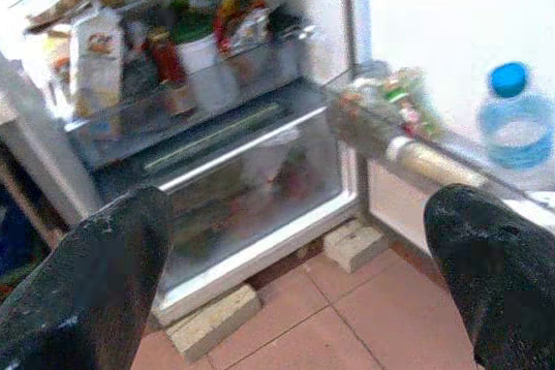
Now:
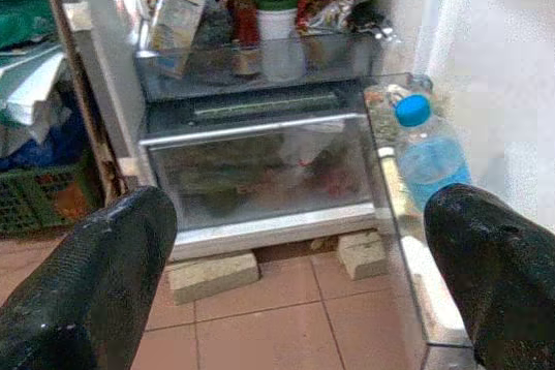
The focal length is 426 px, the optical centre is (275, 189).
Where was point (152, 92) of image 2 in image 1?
[93, 161]
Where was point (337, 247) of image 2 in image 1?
[323, 248]
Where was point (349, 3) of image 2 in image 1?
[263, 13]
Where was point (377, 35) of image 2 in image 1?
[300, 36]
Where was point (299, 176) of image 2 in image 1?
[267, 194]
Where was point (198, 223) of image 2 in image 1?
[185, 276]
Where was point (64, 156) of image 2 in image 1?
[16, 258]
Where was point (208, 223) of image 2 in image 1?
[194, 272]
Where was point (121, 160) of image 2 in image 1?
hidden
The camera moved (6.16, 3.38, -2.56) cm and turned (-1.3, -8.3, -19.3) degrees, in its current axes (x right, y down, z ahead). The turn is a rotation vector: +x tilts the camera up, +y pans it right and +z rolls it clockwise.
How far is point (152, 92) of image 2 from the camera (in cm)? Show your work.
Match in image 1: (93, 161)
Lens distortion: small
With the camera's turn undone = (93, 161) rotated by (1.3, 8.3, 19.3) degrees = (180, 107)
Shift in x = 180 - 152 = 28 px
Pixels from centre = 180 - 275 = -95 px
Depth = (focal length × move right - pixels from centre × move ahead) / shift = (426 × 6.16 - (-95) × (-2.56)) / 28 = (2624.16 - 243.2) / 28 = 2380.96 / 28 = 85.0 cm
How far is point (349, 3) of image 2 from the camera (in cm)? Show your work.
Match in image 1: (263, 13)
Lens distortion: small
With the camera's turn undone = (263, 13) rotated by (1.3, 8.3, 19.3) degrees = (386, 15)
Shift in x = 386 - 349 = 37 px
Pixels from centre = 386 - 275 = 111 px
Depth = (focal length × move right - pixels from centre × move ahead) / shift = (426 × 6.16 - 111 × (-2.56)) / 37 = (2624.16 - (-284.16)) / 37 = 2908.32 / 37 = 78.6 cm
